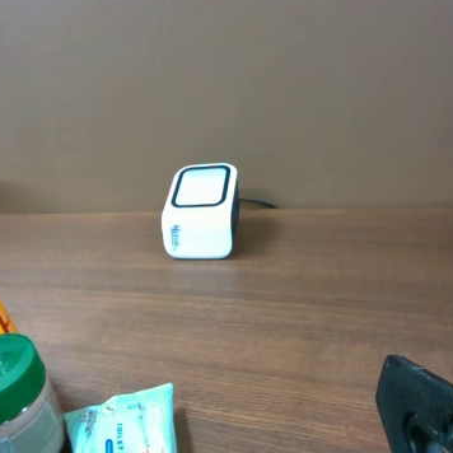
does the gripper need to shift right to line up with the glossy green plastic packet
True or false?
False
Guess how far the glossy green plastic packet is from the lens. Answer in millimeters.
270 millimetres
